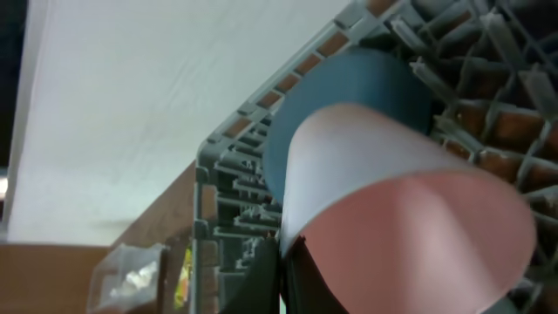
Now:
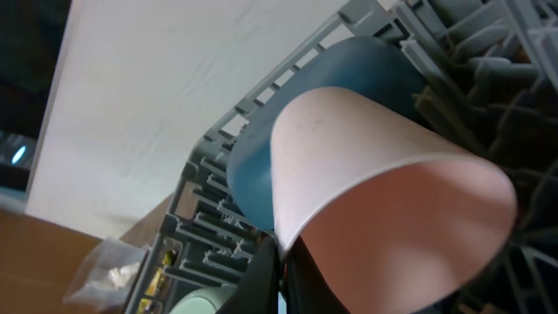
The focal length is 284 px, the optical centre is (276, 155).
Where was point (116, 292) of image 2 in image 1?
[140, 293]
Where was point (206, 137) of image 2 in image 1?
[209, 140]
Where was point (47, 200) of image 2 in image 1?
[31, 220]
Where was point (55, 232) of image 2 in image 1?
[47, 251]
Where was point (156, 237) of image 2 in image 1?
[193, 243]
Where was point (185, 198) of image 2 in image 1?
[206, 201]
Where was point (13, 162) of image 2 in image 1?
out of view
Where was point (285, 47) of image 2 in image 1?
[267, 40]
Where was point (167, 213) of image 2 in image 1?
[196, 219]
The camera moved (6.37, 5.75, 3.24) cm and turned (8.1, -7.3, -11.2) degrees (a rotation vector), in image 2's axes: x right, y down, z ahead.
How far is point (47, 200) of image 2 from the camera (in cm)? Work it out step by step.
Match in image 1: (31, 220)
Lens distortion: small
Corrected for the turn = (31, 220) rotated by (-8.1, 7.3, 11.2) degrees = (71, 212)
Disparity in x = 71 − 47 = 24 px
Pixels from centre = 71 − 276 = -205 px
Depth = (focal length × move right − pixels from centre × move ahead) / disparity = (284 × 6.37 − (-205) × 3.24) / 24 = (1809.08 − (-664.2)) / 24 = 2473.28 / 24 = 103.1 cm
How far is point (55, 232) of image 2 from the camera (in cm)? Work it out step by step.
Match in image 1: (47, 251)
Lens distortion: small
Corrected for the turn = (47, 251) rotated by (-8.1, 7.3, 11.2) degrees = (76, 245)
Disparity in x = 76 − 55 = 21 px
Pixels from centre = 76 − 276 = -200 px
Depth = (focal length × move right − pixels from centre × move ahead) / disparity = (284 × 6.37 − (-200) × 3.24) / 21 = (1809.08 − (-648)) / 21 = 2457.08 / 21 = 117.0 cm
